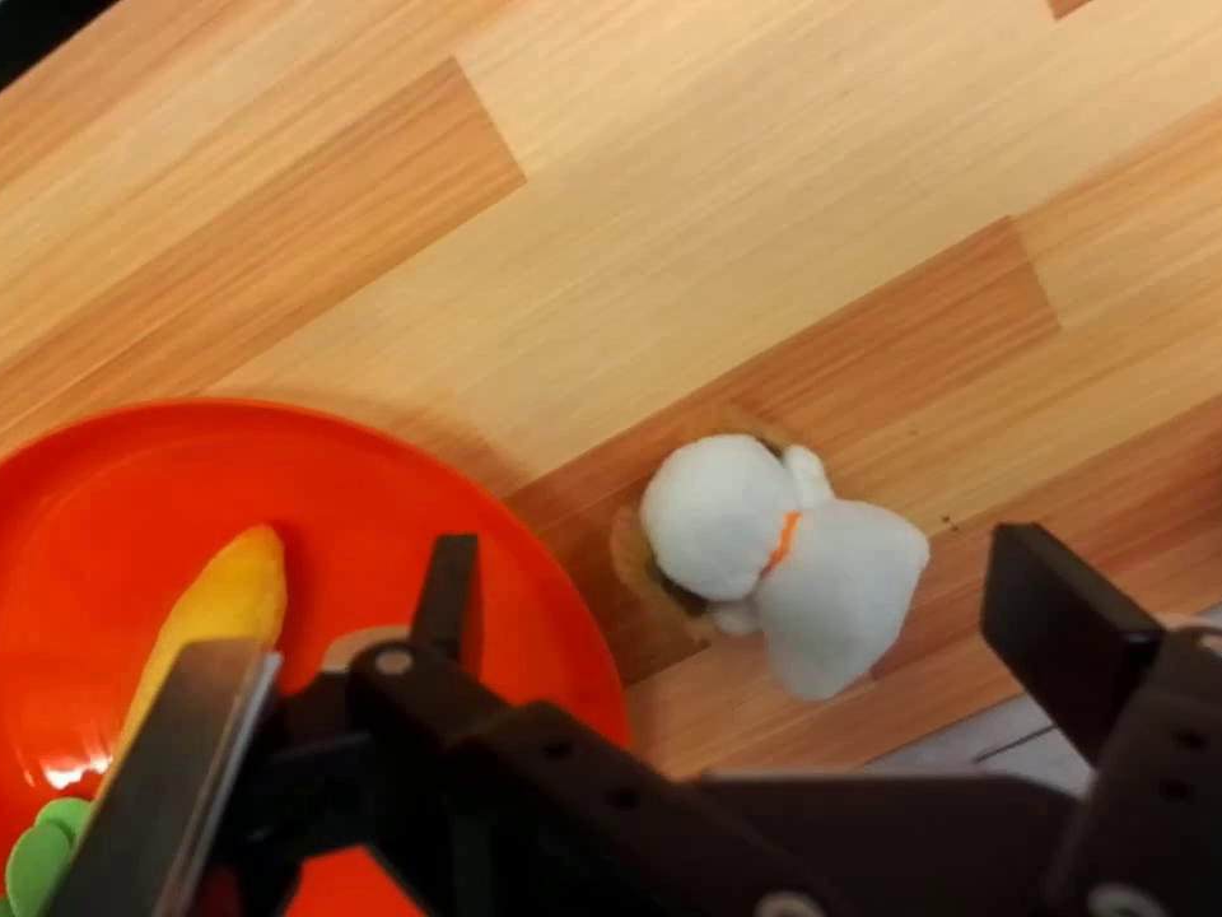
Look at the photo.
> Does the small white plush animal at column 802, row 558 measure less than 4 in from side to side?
yes
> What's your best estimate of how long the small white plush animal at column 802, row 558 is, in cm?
6.2 cm
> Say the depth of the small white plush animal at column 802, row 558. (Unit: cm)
19.4 cm
